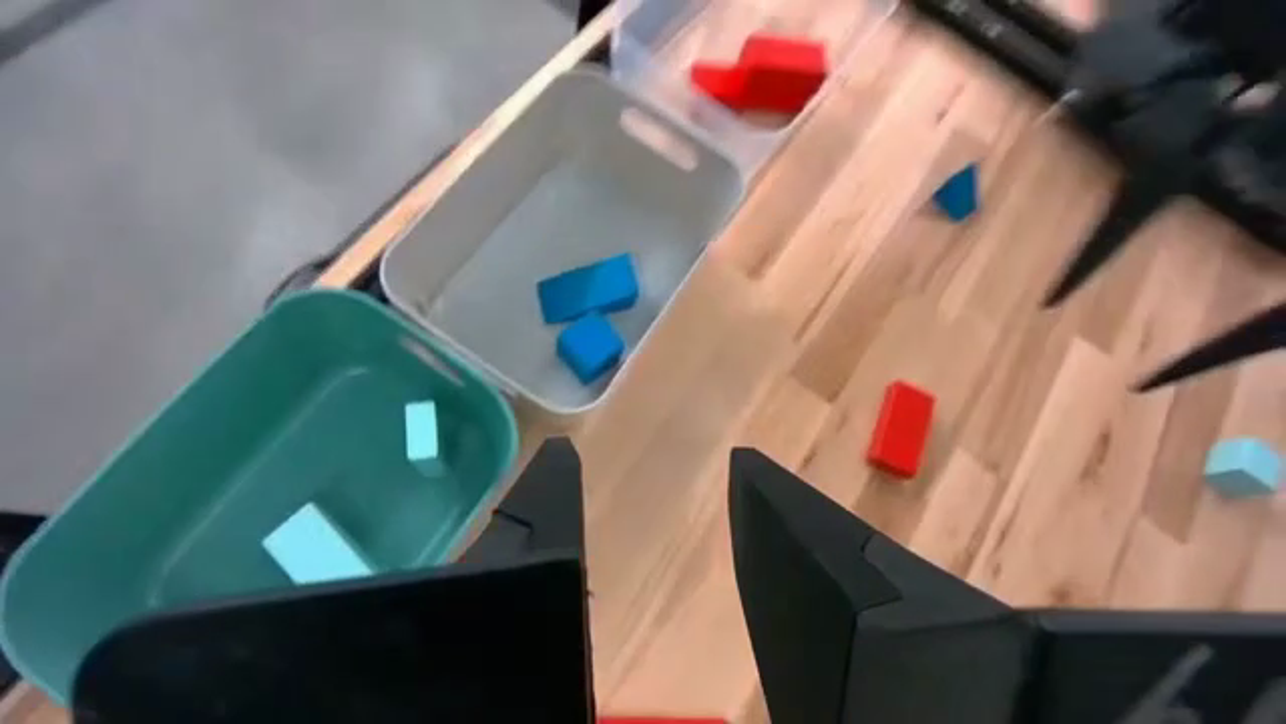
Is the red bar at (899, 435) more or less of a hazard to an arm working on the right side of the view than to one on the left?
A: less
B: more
B
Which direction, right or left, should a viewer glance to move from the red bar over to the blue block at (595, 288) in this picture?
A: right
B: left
B
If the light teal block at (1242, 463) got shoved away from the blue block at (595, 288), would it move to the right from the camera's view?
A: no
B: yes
B
